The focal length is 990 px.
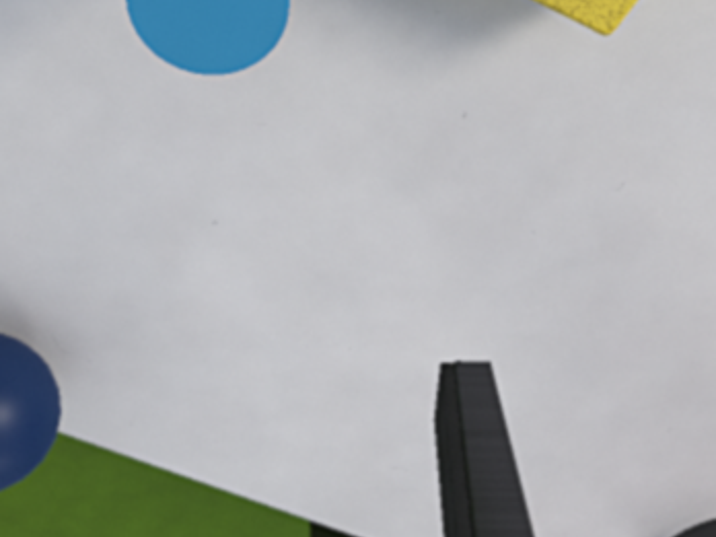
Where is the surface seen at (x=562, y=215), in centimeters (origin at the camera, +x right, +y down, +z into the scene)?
(8.2, -2.1, 39.7)

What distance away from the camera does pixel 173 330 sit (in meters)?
0.429

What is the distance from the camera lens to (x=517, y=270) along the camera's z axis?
1.361 ft

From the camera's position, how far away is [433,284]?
1.372ft

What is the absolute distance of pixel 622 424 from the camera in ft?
1.582

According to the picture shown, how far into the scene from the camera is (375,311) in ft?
1.400

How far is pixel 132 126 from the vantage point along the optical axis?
0.361 meters

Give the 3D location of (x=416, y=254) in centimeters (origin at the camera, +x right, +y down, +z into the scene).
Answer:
(2.4, -0.6, 40.7)

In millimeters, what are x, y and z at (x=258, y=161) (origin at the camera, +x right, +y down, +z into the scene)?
(-38, -41, 373)

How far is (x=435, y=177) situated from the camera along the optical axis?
38.2cm

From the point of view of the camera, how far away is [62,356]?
1.433ft

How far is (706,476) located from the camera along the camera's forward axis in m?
0.511
